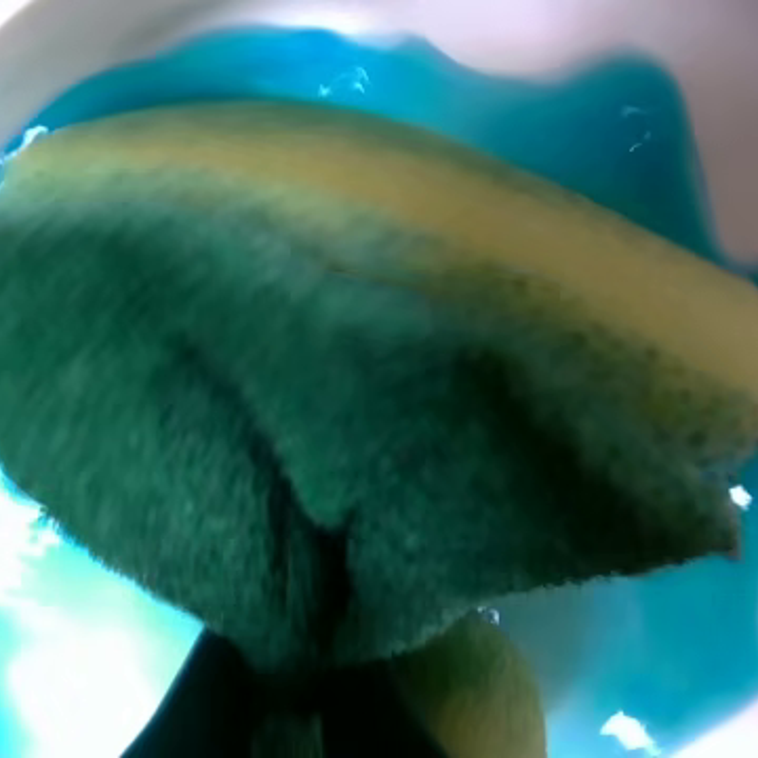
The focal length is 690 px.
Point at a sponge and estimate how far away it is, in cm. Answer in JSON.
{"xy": [377, 396], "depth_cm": 7.8}
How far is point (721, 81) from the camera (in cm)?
7.9
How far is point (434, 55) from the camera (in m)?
0.079
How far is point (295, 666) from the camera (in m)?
0.073
